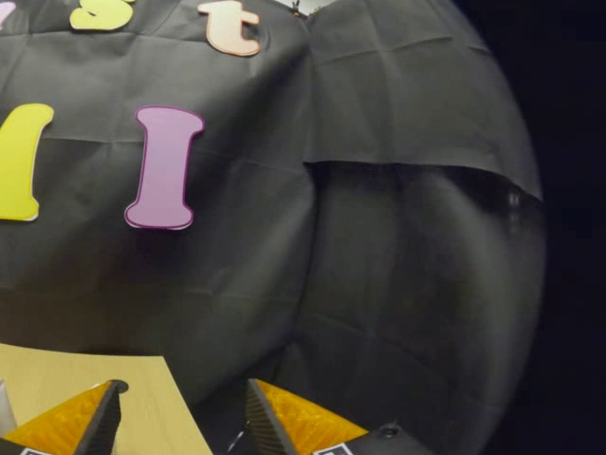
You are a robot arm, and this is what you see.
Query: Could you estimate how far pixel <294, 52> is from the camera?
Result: About 954 millimeters.
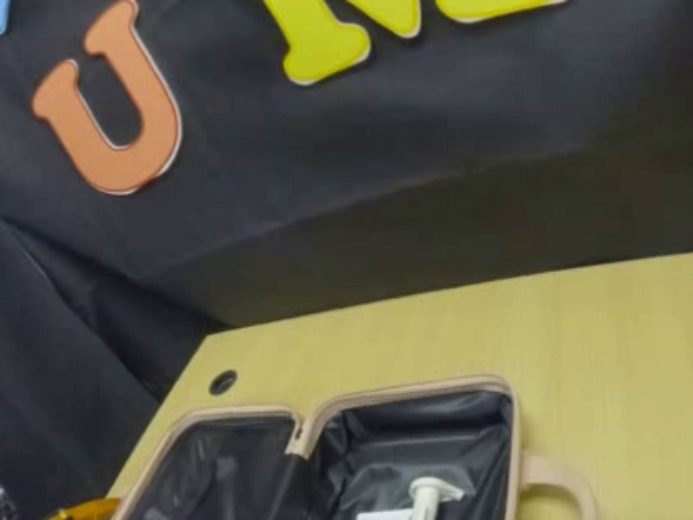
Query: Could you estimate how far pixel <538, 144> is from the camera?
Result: About 652 millimeters.
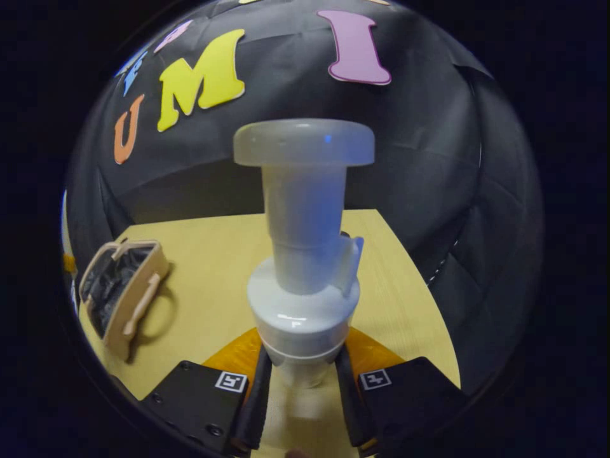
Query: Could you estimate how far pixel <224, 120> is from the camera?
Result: About 484 millimeters.
